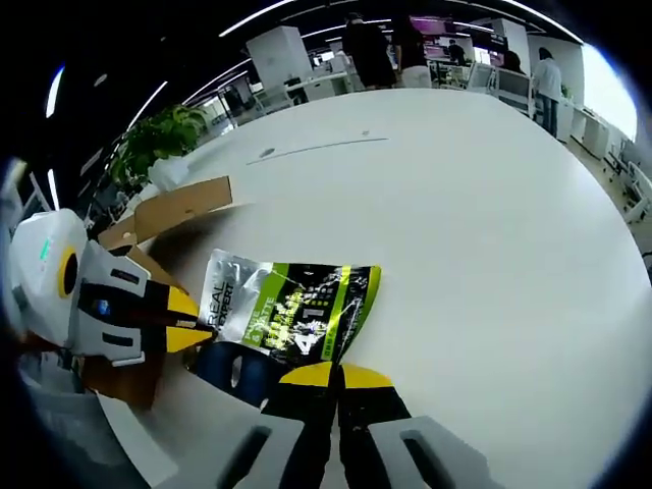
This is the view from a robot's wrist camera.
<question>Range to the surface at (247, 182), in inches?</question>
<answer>Around 13.2 in</answer>
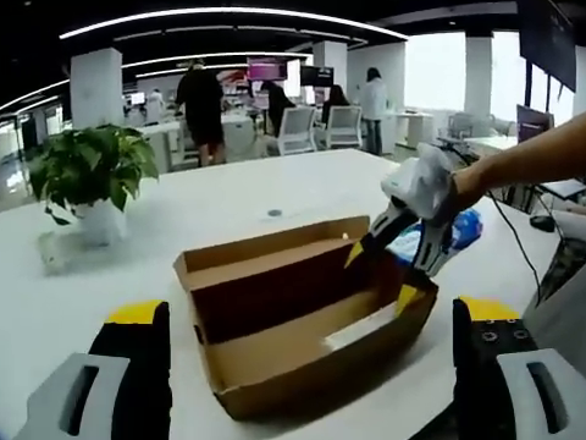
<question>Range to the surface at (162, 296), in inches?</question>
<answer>Around 16.4 in</answer>
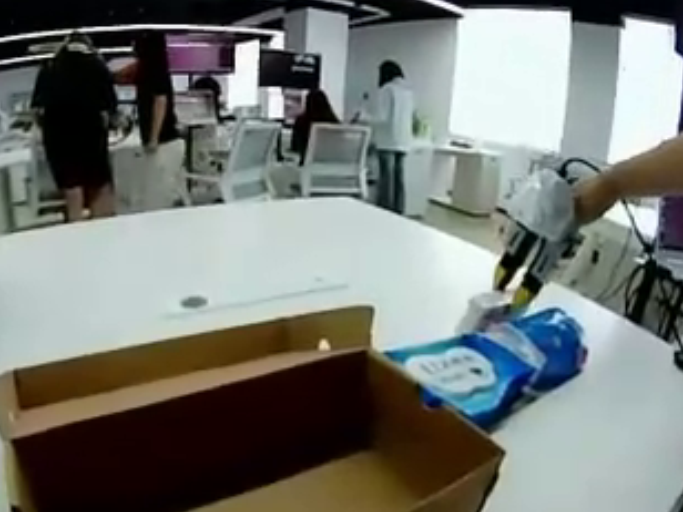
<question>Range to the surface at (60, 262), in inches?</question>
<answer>Around 30.1 in</answer>
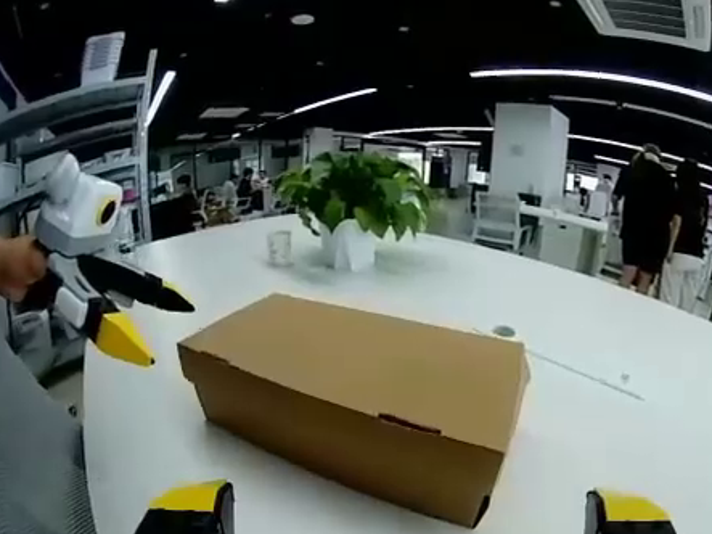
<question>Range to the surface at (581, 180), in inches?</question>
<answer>Around 208.9 in</answer>
